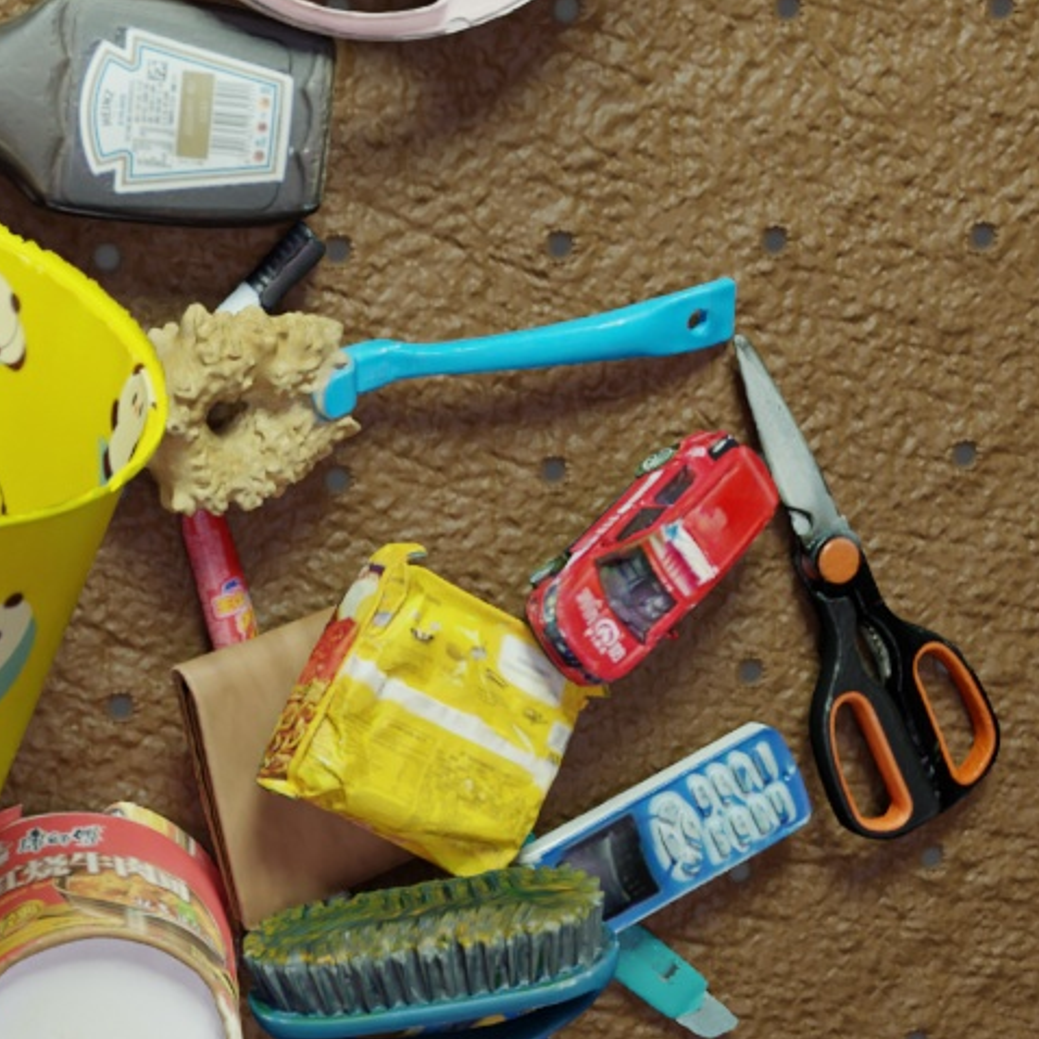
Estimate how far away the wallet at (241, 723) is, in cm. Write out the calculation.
Edges: (241, 642), (323, 899)
Physical size ≈ 10.7 cm
Apparent size = √((323 - 241)² + (899 - 642)²) = 270 px
Focal length ≈ 1990 px
Depth = focal length · physical size / apparent size = 1990 · 10.7 / 270 = 78.9 cm
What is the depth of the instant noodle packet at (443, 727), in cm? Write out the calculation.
Edges: (421, 547), (305, 801)
Physical size ≈ 10.9 cm
Apparent size = √((421 - 305)² + (801 - 547)²) = 279 px
Depth = focal length · physical size / apparent size = 1990 · 10.9 / 279 = 77.7 cm
